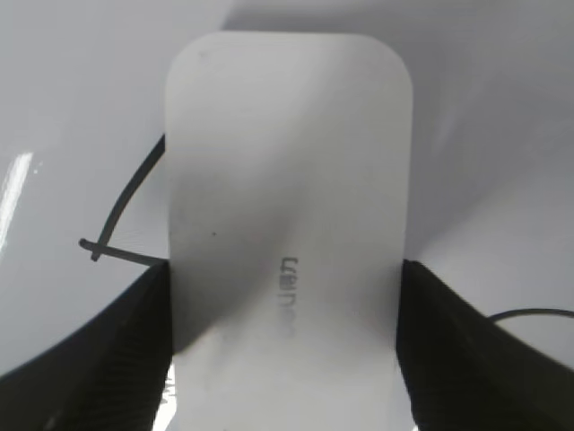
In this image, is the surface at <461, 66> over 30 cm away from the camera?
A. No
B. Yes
A. No

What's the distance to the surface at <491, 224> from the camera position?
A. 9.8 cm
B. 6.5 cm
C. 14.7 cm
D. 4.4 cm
C. 14.7 cm

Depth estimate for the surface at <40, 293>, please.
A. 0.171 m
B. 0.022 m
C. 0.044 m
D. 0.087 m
A. 0.171 m

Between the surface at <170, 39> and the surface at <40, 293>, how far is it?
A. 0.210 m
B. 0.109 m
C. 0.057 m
B. 0.109 m

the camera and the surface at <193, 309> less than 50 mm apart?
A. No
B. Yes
A. No

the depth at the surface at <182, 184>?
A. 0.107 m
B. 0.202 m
A. 0.107 m

